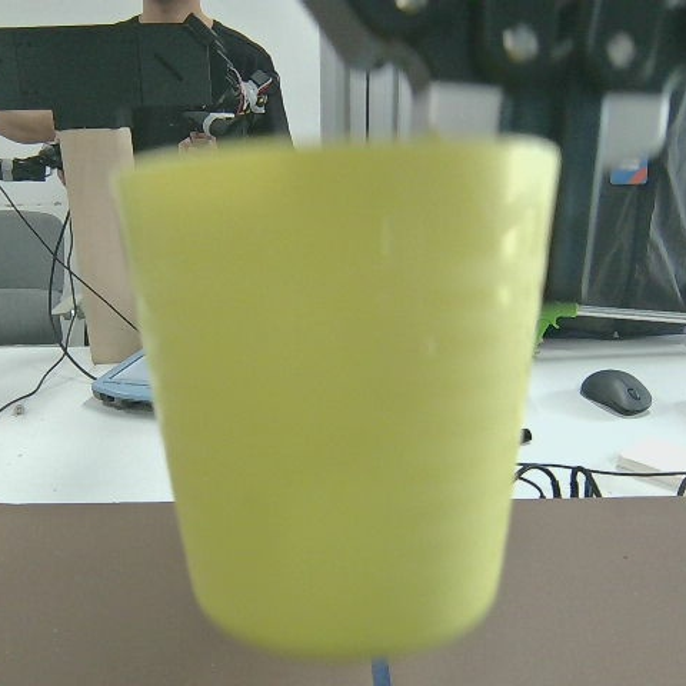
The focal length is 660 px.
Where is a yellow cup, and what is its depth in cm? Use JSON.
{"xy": [339, 299], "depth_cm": 13.0}
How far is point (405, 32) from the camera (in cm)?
16.4
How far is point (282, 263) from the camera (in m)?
0.129
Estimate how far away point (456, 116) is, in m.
0.168
